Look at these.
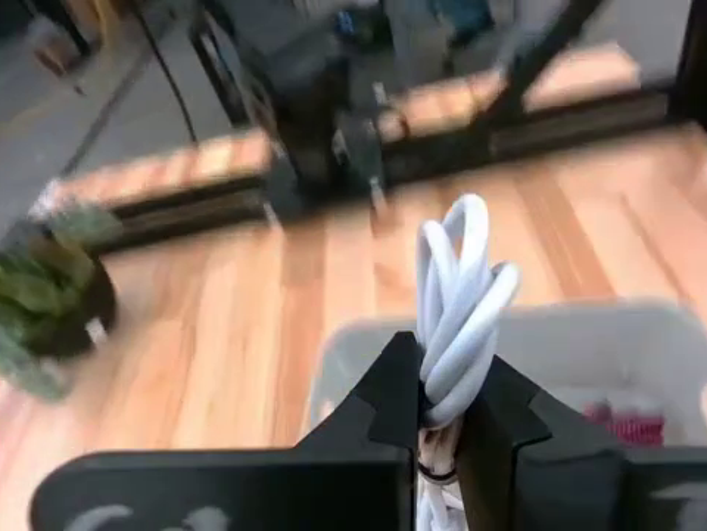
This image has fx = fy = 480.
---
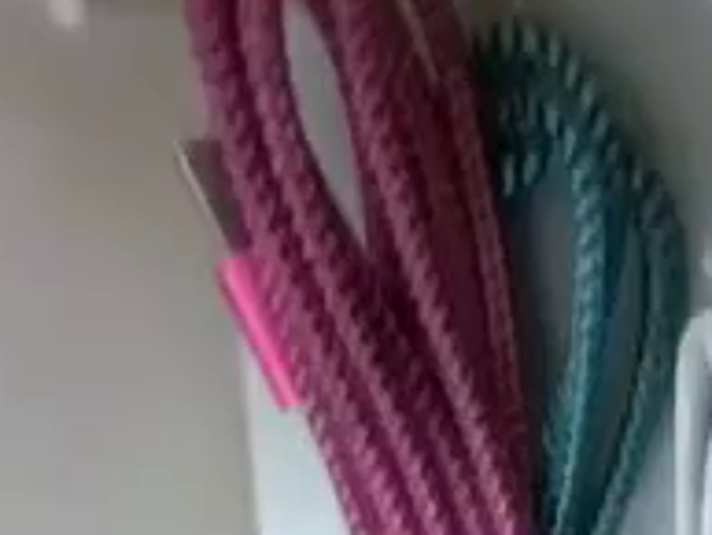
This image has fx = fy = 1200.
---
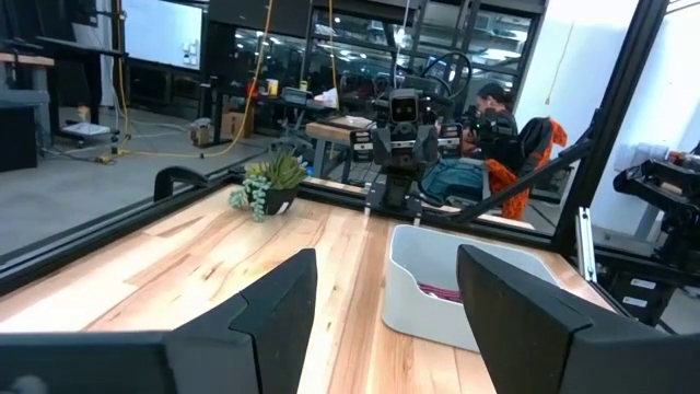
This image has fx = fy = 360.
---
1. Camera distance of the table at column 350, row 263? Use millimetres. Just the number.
536
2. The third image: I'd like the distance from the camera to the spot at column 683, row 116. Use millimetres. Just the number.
2907
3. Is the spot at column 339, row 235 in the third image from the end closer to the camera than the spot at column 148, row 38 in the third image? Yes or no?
yes
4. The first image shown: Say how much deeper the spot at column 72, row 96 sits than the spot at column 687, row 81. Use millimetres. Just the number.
2885
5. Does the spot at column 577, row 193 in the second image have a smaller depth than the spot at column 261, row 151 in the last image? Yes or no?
yes
